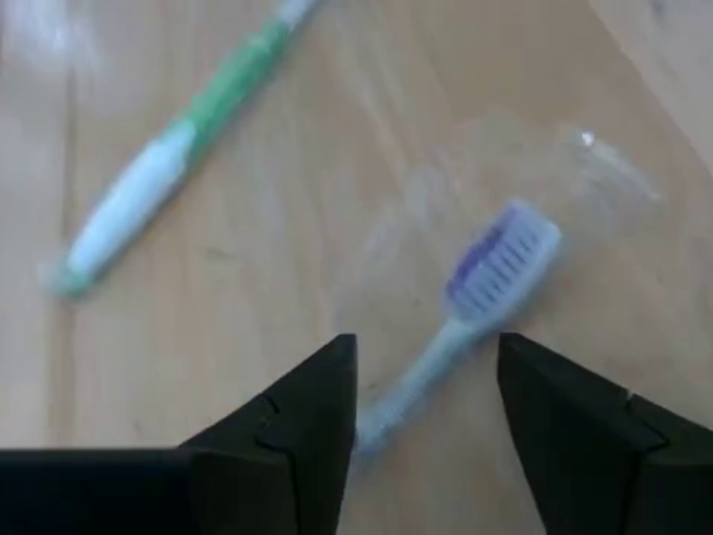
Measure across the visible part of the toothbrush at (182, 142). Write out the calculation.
Physical size: about 1.4 cm
Endpoints: (167, 129), (199, 157)
Size in the image = sqrt((199 - 167)^2 + (157 - 129)^2) = 43 px
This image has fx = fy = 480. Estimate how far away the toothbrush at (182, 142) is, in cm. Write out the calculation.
Depth = focal length * physical size / size in the image = 480 * 1.4 / 43 = 15.6 cm
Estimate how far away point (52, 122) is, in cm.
19.4
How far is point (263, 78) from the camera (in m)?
0.163
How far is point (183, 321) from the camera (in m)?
0.139
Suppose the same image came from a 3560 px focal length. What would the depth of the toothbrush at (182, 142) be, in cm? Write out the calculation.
Depth = focal length * physical size / size in the image = 3560 * 1.4 / 43 = 115.9 cm
